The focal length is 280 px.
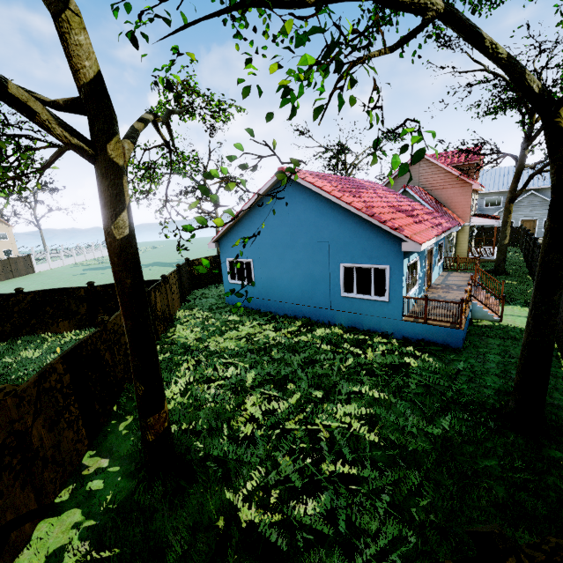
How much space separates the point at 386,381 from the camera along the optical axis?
27.2 feet

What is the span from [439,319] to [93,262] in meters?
51.4

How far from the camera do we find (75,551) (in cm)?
455

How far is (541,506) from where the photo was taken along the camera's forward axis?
15.1 ft

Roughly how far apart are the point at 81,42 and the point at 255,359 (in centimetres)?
912

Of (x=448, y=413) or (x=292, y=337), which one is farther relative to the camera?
(x=292, y=337)

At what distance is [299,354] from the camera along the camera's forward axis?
10.6 metres

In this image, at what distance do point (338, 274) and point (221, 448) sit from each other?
7.99 metres

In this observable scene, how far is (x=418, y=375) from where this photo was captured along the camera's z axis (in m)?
8.45

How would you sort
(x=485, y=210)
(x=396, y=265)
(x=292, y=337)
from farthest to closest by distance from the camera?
1. (x=485, y=210)
2. (x=292, y=337)
3. (x=396, y=265)

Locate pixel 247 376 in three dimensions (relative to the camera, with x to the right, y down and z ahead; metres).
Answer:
(-1.06, 2.94, 8.70)

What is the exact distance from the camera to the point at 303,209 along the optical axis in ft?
40.4

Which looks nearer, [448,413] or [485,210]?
[448,413]

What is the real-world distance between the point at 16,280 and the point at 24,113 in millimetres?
39252

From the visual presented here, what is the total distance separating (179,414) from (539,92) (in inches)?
399

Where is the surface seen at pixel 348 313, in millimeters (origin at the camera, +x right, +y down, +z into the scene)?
(2877, 1367, 12110)

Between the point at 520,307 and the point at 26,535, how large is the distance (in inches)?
717

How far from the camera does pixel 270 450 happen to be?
6.02 meters

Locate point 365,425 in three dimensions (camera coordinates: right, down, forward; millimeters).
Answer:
(2088, 3608, 7025)

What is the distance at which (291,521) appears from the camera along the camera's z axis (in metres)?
4.75

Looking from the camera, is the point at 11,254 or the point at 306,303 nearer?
the point at 306,303

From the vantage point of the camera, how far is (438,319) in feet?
34.8

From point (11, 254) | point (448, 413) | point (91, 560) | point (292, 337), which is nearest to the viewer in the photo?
point (91, 560)
